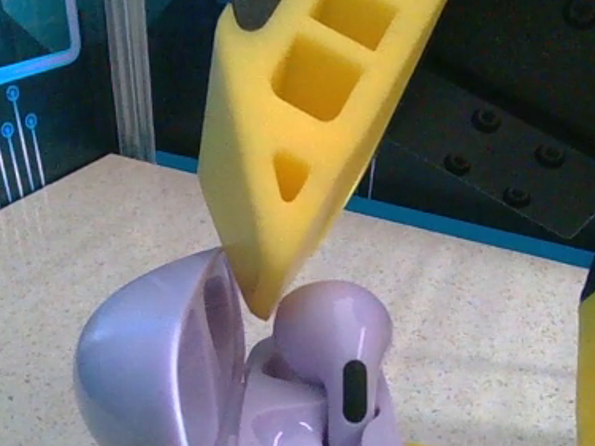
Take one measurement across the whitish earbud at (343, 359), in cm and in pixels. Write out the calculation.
Physical size: about 1.3 cm
Edges: (306, 379), (391, 334)
Size in pixels = sqrt((391 - 306)^2 + (379 - 334)^2) = 96 px
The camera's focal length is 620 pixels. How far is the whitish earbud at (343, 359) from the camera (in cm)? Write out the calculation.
Distance = focal length * physical size / size in pixels = 620 * 1.3 / 96 = 8.4 cm
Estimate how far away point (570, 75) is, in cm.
12.1
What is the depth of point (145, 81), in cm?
87.3
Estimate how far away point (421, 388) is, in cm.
50.8
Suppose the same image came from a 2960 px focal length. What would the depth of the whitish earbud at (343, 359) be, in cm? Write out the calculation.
Distance = focal length * physical size / size in pixels = 2960 * 1.3 / 96 = 40.1 cm
